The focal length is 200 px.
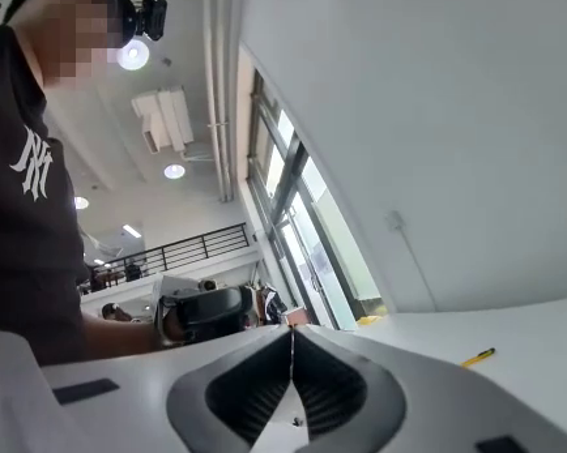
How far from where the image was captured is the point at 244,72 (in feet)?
9.27

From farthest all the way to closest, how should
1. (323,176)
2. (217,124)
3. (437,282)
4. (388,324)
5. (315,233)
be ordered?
1. (217,124)
2. (315,233)
3. (323,176)
4. (388,324)
5. (437,282)

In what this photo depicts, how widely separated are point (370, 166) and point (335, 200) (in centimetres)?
41.3

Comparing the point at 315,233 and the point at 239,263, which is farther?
the point at 239,263

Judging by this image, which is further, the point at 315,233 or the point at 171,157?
the point at 171,157

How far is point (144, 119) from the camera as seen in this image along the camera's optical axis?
328.4 centimetres

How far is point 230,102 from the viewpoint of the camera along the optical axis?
3491mm

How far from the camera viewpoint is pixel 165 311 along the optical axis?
22.0cm

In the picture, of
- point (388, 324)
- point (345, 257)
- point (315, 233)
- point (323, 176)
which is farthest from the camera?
point (315, 233)

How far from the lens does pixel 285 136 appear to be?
269.6 centimetres

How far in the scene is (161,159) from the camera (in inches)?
195.50

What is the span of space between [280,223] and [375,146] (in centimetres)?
294.9

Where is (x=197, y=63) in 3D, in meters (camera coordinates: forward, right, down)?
(3.012, -1.677, -3.133)

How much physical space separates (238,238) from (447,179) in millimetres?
5826

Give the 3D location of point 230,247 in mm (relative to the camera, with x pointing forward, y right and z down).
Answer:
(5896, -1608, 635)

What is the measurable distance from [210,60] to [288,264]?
4.05 meters

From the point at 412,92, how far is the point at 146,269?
629.9cm

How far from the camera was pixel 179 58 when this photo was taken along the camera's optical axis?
280.9cm

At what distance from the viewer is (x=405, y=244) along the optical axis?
3.007 feet

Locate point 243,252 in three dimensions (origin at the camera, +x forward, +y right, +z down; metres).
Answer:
(5.572, -1.140, 0.747)

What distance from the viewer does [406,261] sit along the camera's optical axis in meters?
0.93

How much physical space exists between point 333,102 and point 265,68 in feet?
4.32

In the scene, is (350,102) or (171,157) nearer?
(350,102)
